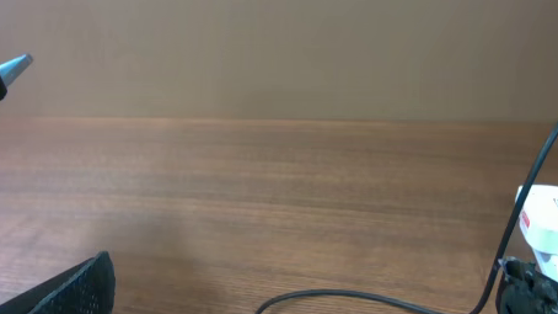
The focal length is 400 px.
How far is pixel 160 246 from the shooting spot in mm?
409

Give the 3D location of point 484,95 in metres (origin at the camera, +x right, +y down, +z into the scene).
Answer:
(0.304, -0.090, 0.562)

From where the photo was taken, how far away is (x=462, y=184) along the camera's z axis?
17.59 inches

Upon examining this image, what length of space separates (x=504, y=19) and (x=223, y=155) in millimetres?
428

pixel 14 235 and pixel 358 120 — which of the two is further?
pixel 358 120

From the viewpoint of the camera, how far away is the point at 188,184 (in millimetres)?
510

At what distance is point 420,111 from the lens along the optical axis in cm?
59.7

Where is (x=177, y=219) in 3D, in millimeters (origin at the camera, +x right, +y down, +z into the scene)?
(-109, 67, 446)

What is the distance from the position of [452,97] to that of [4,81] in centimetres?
54.1

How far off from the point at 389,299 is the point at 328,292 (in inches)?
1.91

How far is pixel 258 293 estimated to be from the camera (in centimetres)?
34.1

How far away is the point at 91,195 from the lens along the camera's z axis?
511 millimetres

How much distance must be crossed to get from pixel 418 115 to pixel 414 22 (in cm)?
14.2

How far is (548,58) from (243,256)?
483mm

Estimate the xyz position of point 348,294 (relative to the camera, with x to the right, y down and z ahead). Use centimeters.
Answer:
(5.7, 11.2, 32.8)

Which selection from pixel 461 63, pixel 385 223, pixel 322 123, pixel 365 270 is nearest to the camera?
pixel 365 270

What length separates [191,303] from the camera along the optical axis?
1.116 ft

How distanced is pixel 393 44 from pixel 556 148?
10.06 inches

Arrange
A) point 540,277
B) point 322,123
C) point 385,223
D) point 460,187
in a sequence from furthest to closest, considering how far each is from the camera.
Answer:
point 322,123
point 460,187
point 385,223
point 540,277

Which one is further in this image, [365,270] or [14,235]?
[14,235]

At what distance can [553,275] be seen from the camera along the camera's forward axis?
11.68 inches

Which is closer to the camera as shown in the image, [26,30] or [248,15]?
[248,15]

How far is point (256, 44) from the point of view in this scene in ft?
1.99
